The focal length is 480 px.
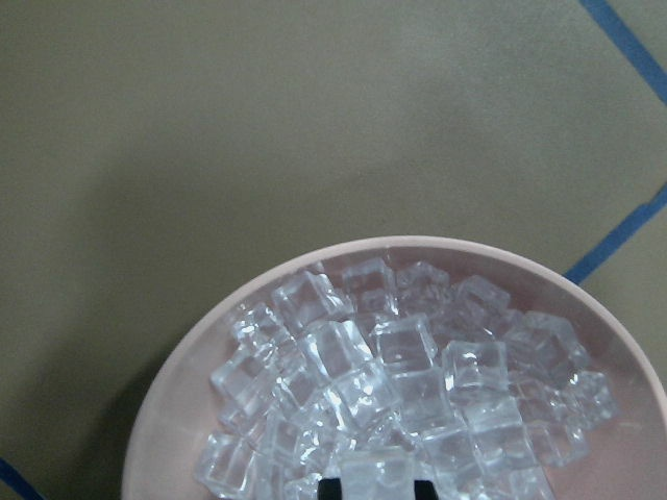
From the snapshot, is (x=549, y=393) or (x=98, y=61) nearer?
(x=549, y=393)

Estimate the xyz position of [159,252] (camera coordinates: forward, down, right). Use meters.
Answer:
(0.255, 0.002, -0.092)

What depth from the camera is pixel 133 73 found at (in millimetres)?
242

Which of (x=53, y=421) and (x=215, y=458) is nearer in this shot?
(x=215, y=458)

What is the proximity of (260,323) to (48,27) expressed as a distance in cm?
18.3

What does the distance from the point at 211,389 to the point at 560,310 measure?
152mm

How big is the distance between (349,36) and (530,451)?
0.21 metres

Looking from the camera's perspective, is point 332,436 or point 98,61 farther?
point 98,61

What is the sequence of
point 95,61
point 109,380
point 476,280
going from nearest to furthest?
point 476,280 < point 95,61 < point 109,380

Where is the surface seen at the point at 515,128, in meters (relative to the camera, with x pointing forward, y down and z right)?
(0.251, -0.062, 0.094)

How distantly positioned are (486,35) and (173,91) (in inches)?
6.33

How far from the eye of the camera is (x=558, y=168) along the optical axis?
0.25m

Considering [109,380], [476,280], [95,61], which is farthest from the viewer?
[109,380]

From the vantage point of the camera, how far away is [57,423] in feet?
0.87

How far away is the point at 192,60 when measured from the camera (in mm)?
242

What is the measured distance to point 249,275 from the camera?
25.7cm

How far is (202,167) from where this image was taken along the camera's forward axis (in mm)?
249

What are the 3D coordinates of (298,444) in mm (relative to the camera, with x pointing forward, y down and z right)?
(211, 86, -16)

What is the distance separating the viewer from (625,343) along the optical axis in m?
0.17

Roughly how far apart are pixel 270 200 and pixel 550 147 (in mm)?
150

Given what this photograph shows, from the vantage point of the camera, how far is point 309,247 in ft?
0.84

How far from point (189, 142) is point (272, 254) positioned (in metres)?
0.07

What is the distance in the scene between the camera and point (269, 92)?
245mm
